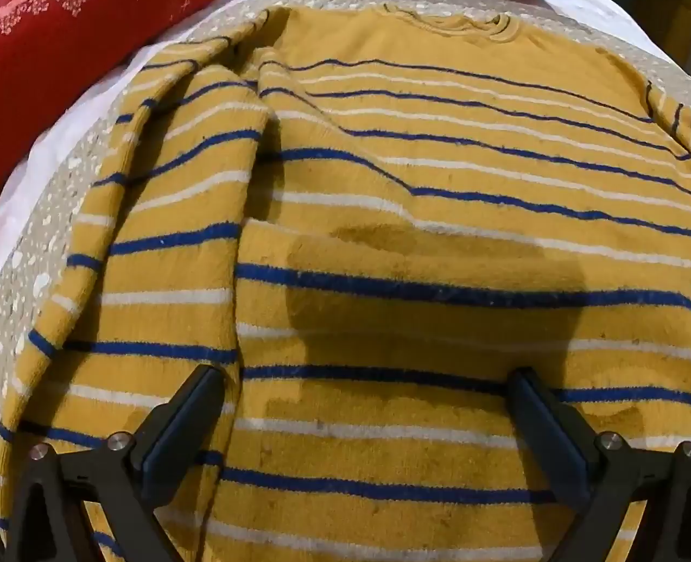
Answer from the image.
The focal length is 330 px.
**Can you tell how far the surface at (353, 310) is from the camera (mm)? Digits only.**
93

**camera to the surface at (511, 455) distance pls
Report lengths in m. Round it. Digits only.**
0.09

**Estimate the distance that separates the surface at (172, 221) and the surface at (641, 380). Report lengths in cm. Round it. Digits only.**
19

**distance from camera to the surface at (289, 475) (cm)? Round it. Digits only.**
9

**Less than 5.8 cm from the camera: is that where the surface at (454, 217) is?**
no

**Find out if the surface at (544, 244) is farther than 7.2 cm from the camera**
yes

